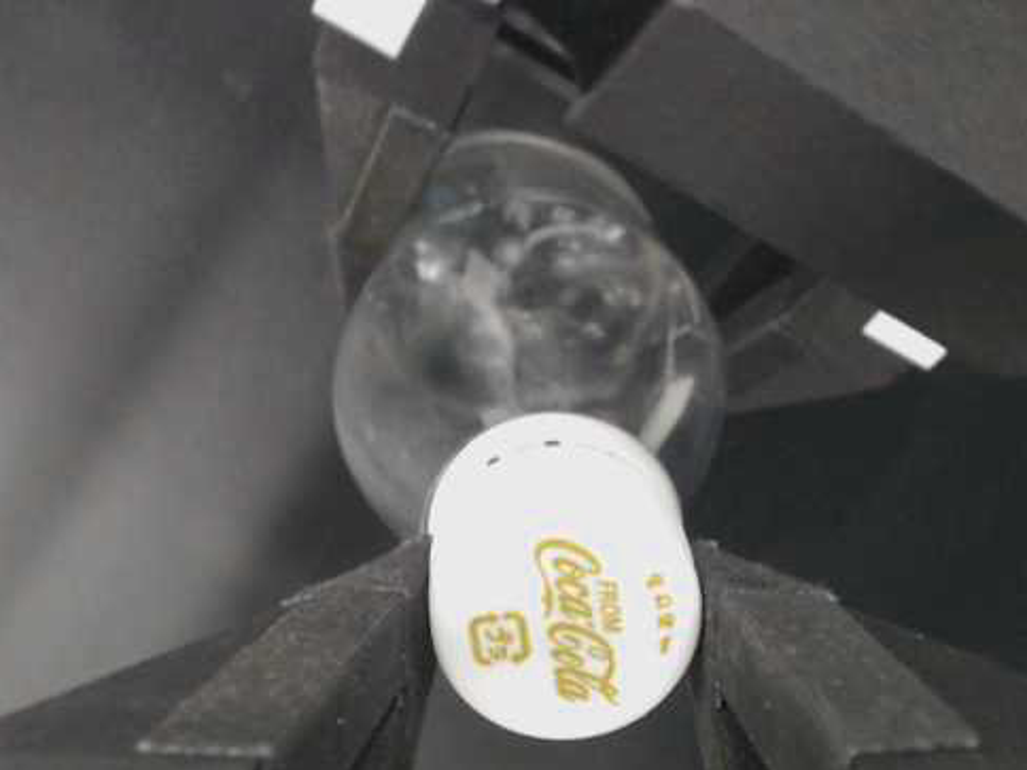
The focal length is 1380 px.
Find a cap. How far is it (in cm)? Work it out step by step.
Location: (559, 605)
Edges: (565, 414), (565, 739)
Size in pixels = 739 − 414 = 325 px
Physical size ≈ 3.6 cm
Depth = focal length × physical size / size in pixels = 1380 × 3.6 / 325 = 15.3 cm
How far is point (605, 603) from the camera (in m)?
0.142
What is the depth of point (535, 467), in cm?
14.2
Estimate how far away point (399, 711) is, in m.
0.140
